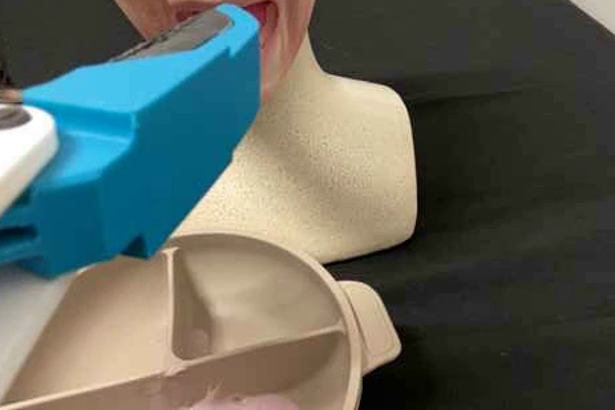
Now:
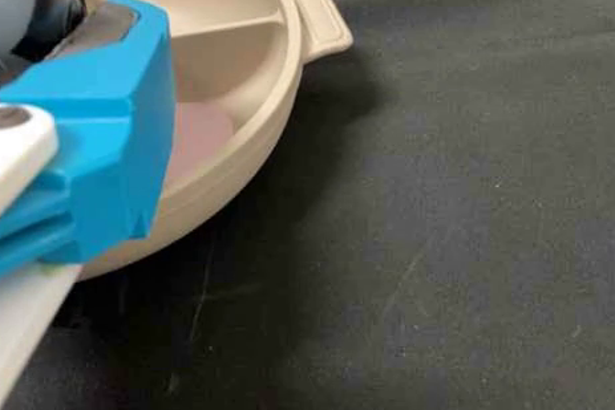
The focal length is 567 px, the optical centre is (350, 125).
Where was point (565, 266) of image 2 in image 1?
out of view
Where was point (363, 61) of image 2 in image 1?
[411, 343]
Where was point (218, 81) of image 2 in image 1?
[292, 378]
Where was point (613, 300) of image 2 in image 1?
out of view
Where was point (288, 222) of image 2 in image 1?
out of view
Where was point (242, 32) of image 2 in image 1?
[314, 340]
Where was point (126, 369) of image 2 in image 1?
out of view
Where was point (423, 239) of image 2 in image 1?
out of view
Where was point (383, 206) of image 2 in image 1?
out of view
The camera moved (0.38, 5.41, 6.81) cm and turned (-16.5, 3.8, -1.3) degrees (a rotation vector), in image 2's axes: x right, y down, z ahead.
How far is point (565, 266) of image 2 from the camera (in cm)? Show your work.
Match in image 1: out of view, so can't triangulate
Depth by eye ≈ 18.7 cm
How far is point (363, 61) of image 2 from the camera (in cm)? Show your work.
Match in image 1: (411, 343)
Lens distortion: small
With the camera's turn undone = (411, 343) rotated by (16.5, -3.8, 1.3) degrees = (367, 170)
Shift in y = 170 - 61 = 109 px
Pixels from centre = 170 - 125 = 45 px
Depth = (focal length × move down - pixels from centre × move ahead) / shift = (567 × 5.41 - 45 × 6.81) / 109 = (3067.47 - 306.45) / 109 = 2761.02 / 109 = 25.3 cm
